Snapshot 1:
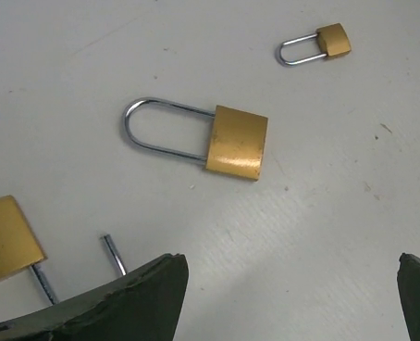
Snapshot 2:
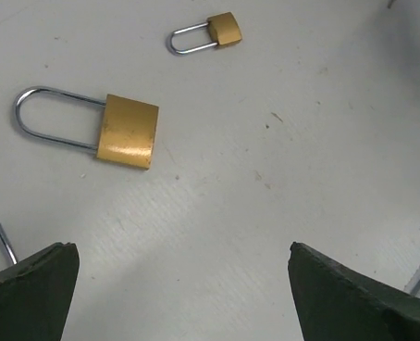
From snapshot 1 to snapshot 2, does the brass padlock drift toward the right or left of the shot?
left
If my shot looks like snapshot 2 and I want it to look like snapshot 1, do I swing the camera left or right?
left
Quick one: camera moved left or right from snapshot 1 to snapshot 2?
right
